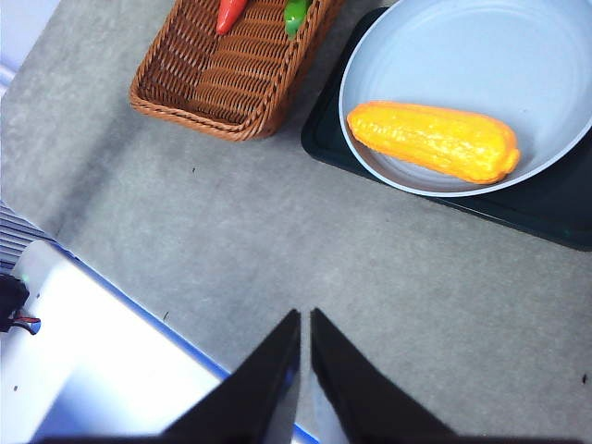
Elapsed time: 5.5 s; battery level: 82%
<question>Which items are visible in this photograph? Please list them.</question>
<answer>Corn, plate, black tray, woven basket, red and green items, gripper</answer>
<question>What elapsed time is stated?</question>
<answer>The stated elapsed time is 5.5 s.</answer>
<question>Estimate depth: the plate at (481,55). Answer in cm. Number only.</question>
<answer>34.8</answer>
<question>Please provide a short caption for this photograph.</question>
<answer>Tabletop scene viewed from above a gripper</answer>
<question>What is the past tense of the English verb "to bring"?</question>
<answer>Brought</answer>
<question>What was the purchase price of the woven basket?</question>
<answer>The price of the basket cannot be determined from the photograph.</answer>
